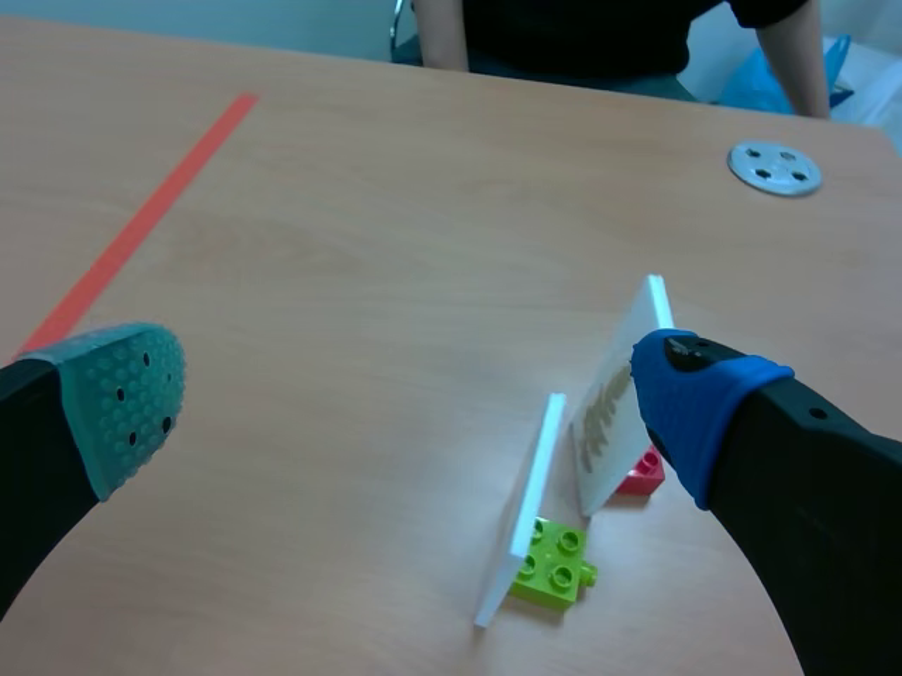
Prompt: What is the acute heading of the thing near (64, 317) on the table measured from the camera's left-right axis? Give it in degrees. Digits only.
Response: 78

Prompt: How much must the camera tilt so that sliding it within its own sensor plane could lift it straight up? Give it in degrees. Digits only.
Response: 52

